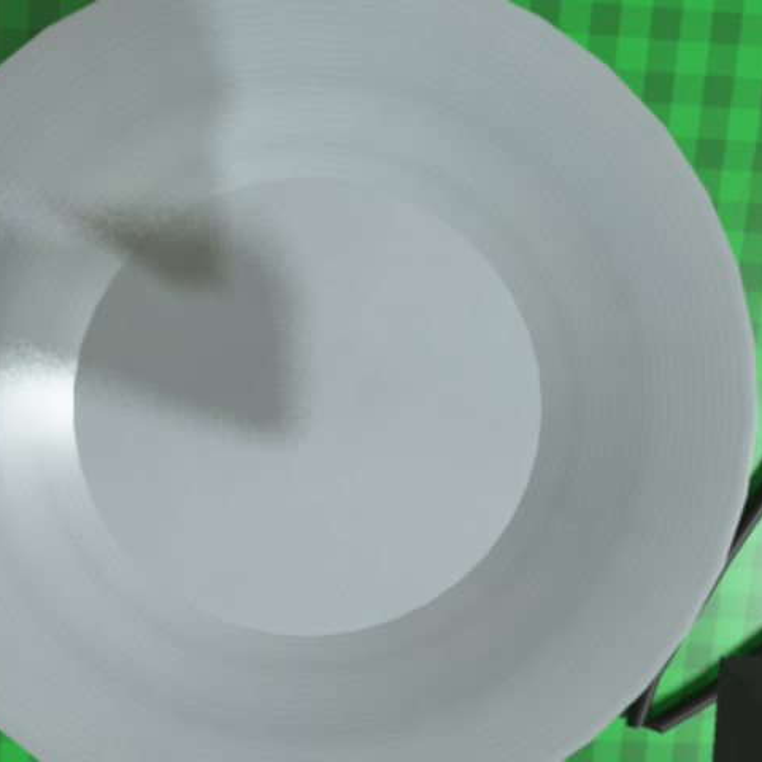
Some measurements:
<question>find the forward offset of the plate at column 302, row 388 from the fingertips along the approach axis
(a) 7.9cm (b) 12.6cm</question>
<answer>a</answer>
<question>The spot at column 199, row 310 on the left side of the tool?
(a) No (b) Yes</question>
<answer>b</answer>
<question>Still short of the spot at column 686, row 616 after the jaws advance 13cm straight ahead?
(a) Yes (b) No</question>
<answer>b</answer>
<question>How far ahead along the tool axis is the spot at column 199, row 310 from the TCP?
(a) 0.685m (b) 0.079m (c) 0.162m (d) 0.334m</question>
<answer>b</answer>
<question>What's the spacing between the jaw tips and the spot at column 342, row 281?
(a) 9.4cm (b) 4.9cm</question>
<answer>a</answer>
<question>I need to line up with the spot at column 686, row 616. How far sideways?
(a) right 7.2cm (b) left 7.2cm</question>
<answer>a</answer>
